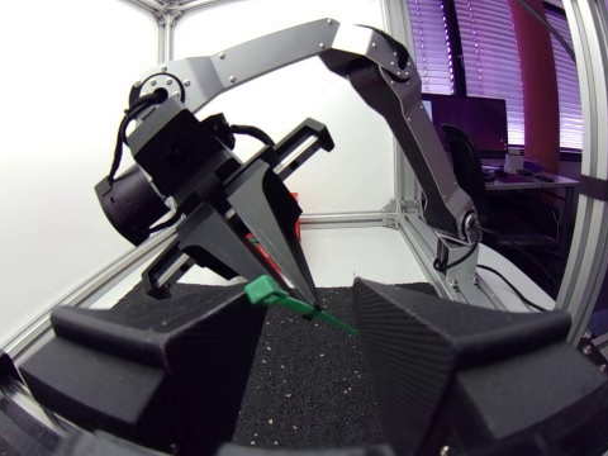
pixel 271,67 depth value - 260 mm
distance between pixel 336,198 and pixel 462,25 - 2473 mm
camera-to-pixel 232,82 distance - 249 mm
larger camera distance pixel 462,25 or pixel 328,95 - pixel 462,25
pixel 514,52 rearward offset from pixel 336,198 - 1014 mm
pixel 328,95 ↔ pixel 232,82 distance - 581 mm
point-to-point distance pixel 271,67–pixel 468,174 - 892 mm
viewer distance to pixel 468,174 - 898 mm
